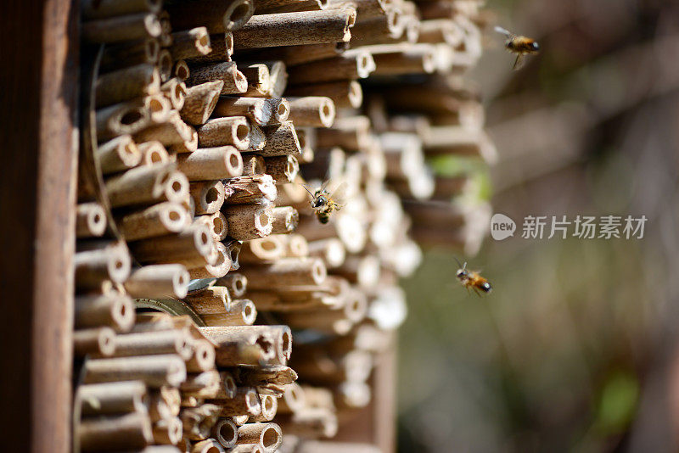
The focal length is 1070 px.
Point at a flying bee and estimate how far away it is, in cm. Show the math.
Pixel: (519, 46)
Edges: (496, 26), (530, 54)
Apparent size = √((530 − 496)² + (54 − 26)²) = 44 px
Actual size ≈ 1.3 cm
Depth = focal length × actual size ÷ apparent size = 1070 × 1.3 ÷ 44 = 31.6 cm
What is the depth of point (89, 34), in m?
0.22
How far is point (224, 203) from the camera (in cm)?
24.9
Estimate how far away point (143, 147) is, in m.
0.23
